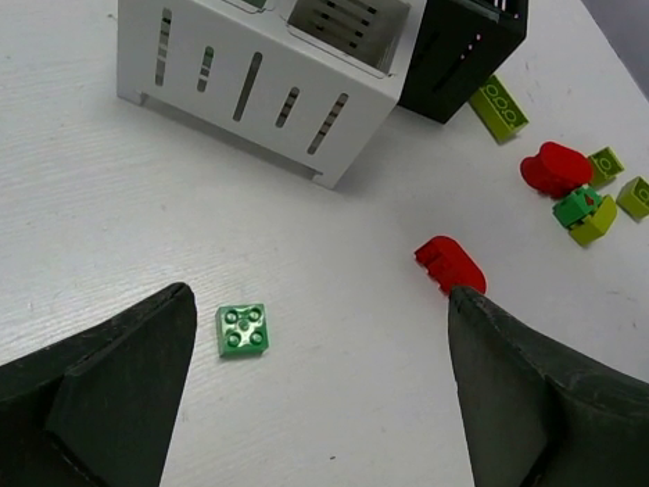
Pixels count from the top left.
Poking the red brick at (556, 168) so it drifts toward the red lego at (450, 264): left or right side, as the camera sees it?
A) right
B) left
A)
Reading the photo row by row from the bottom, which of the red brick at (556, 168) or the red lego at (450, 264) would you reach first?
A) the red lego
B) the red brick
A)
Splitting the image with a vertical line between the small green lego at (241, 329) and the red brick at (556, 168), is the small green lego at (241, 329) in the left or right part?
A) left
B) right
A)
Treating the image as a 2D array with row 0 at the bottom, is the small green lego at (241, 329) in a higher-numbered row than the red brick at (556, 168)?
A) yes
B) no
B)
Scanning the image from right to left, is the small green lego at (241, 329) passed before the red lego at (450, 264)?
A) yes
B) no
B)
